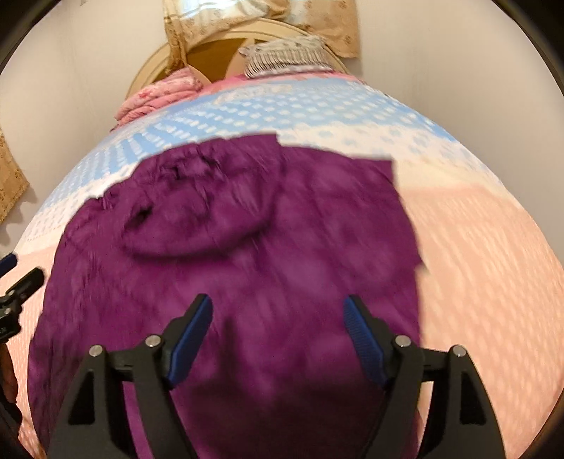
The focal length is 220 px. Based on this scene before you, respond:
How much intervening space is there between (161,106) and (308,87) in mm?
838

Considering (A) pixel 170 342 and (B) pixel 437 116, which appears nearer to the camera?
(A) pixel 170 342

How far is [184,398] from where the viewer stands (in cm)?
9.5

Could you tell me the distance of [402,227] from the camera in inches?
5.98

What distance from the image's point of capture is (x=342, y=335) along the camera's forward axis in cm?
11.3

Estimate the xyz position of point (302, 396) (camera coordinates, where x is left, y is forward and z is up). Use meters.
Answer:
(-0.015, 0.094, -0.084)

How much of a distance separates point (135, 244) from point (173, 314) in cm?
8.8

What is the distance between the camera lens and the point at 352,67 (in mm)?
1145

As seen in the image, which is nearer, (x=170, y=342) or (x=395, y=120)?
(x=170, y=342)

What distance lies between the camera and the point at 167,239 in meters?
0.177

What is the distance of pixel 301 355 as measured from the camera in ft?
0.359

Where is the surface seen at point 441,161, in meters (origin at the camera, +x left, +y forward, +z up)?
(-0.260, 0.246, 0.124)

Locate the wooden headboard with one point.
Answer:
(212, 49)

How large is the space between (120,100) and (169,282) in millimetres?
2039

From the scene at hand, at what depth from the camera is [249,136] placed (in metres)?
0.255

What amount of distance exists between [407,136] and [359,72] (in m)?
1.432

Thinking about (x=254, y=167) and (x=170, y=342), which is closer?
(x=170, y=342)

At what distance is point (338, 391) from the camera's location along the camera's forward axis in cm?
9.3
